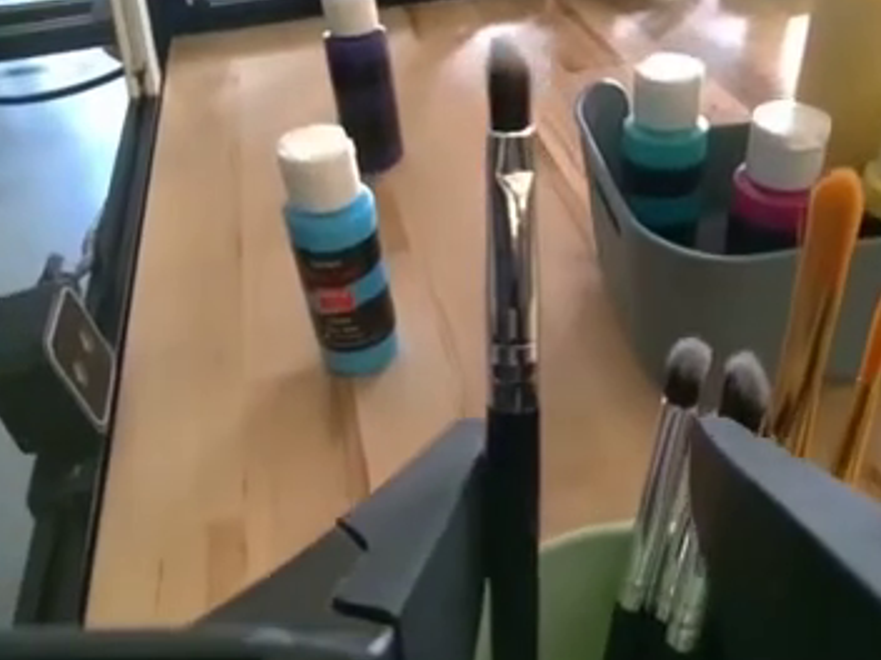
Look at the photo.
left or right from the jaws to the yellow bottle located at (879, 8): Right
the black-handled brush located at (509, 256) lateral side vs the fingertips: Left
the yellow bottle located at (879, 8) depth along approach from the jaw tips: 20.4 centimetres
